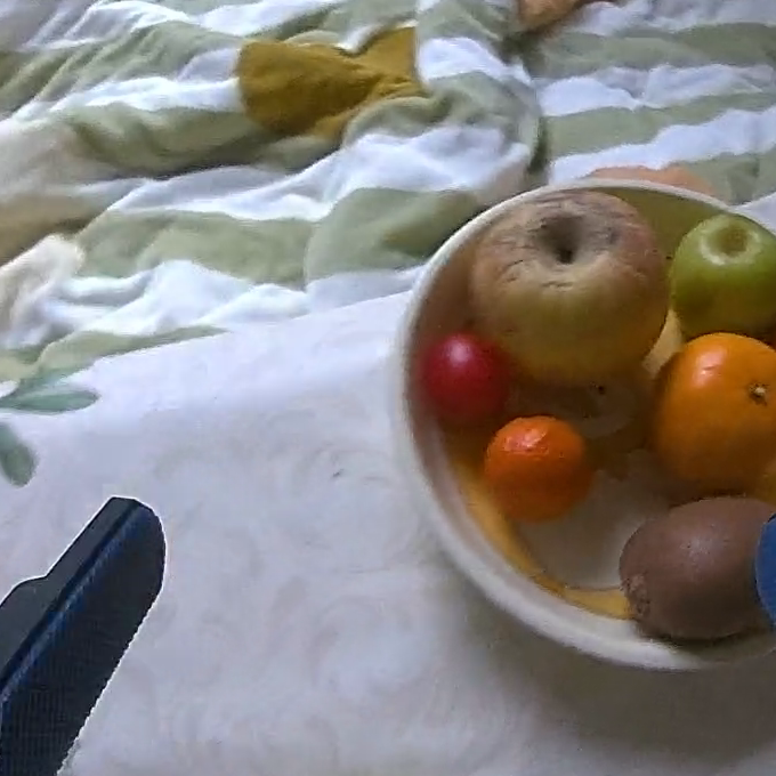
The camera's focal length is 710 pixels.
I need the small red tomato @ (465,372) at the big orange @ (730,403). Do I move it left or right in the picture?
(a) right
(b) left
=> (a)
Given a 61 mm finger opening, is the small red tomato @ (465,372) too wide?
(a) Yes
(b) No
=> (b)
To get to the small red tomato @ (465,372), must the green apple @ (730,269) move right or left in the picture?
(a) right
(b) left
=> (b)
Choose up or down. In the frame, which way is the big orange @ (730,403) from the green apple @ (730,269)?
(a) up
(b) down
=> (b)
